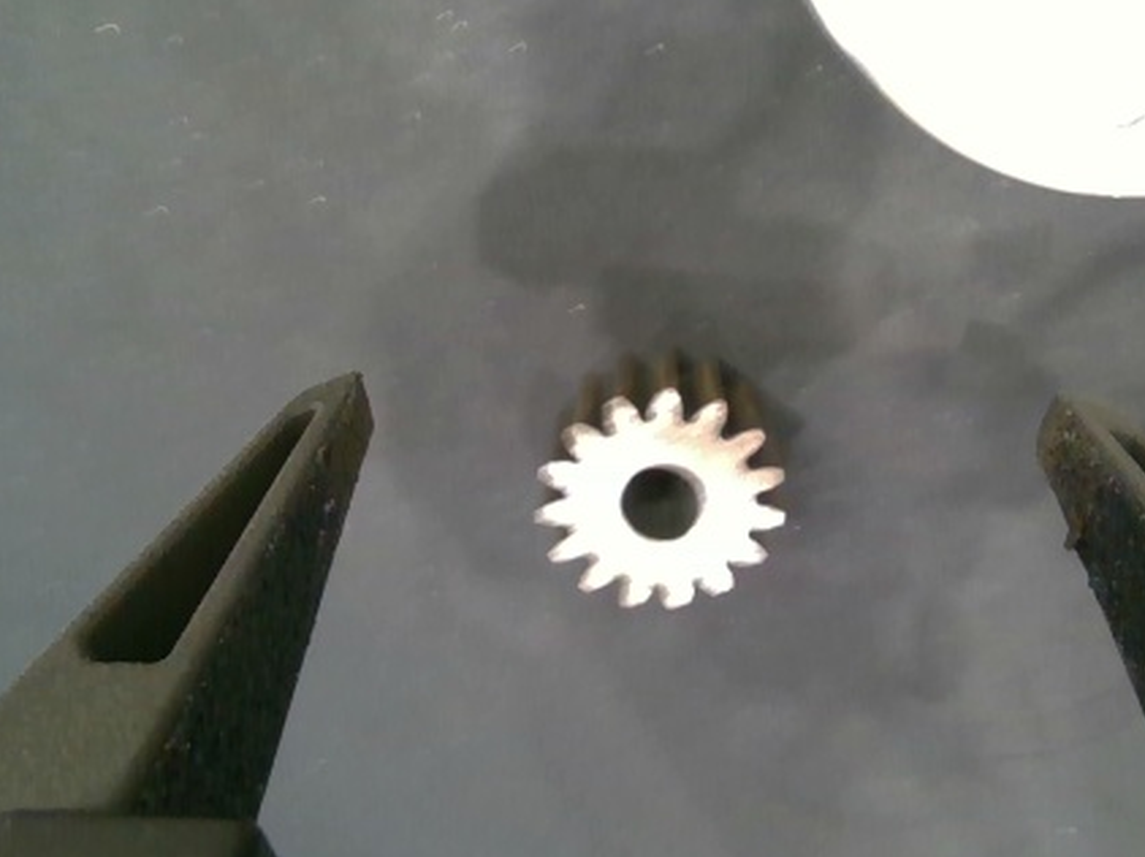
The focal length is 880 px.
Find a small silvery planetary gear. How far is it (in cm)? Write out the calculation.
Location: (660, 511)
Opposite edges: (660, 362), (660, 600)
Apparent size = 600 − 362 = 238 px
Real size ≈ 4.5 cm
Depth = focal length × real size / apparent size = 880 × 4.5 / 238 = 16.6 cm
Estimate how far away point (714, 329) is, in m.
0.167
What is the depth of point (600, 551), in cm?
15.8
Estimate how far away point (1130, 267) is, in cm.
16.2
